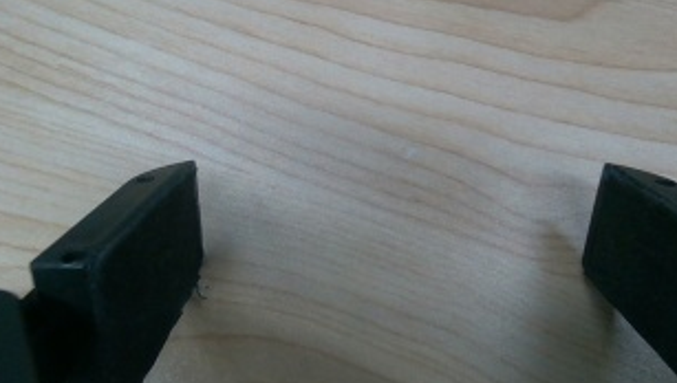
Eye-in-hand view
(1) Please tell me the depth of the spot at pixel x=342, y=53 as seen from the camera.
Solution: Estimated at 12.5 cm.
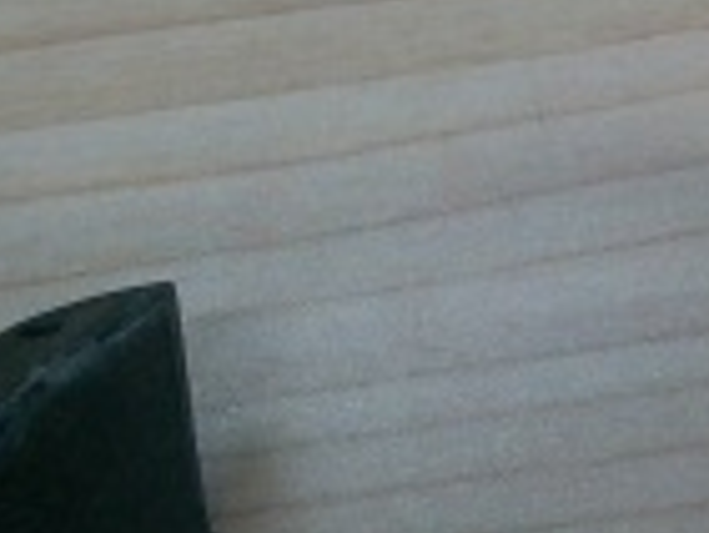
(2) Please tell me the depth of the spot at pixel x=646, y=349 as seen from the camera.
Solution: Estimated at 10.3 cm.
